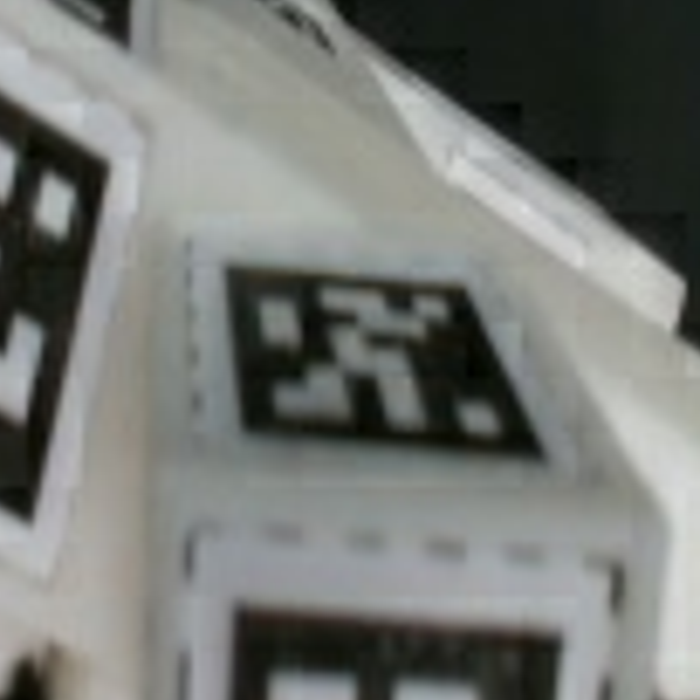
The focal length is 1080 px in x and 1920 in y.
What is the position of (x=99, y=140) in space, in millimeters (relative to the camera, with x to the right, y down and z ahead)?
(-21, -10, 88)

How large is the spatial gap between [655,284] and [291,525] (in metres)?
0.160

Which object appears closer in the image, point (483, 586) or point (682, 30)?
point (483, 586)

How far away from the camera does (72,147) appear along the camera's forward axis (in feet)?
0.289

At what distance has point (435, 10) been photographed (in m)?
0.195

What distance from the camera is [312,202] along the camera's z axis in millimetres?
90

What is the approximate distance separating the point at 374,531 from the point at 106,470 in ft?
0.143

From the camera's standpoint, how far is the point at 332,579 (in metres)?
0.056

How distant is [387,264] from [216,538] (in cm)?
2.9

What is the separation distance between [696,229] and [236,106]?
0.470 ft

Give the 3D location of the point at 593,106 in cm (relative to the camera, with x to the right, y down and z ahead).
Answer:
(4.5, -2.6, 20.5)

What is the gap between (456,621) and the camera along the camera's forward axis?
0.191ft

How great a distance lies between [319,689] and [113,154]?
41 mm

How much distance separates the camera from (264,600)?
0.056 metres

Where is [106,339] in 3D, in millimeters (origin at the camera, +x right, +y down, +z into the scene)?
(-21, 0, 92)

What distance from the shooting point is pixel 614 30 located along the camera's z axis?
20.2cm

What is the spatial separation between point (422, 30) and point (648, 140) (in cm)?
4.6

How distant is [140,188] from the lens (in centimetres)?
9.0

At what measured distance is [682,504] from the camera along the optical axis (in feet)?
0.323

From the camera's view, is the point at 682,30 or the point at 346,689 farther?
the point at 682,30
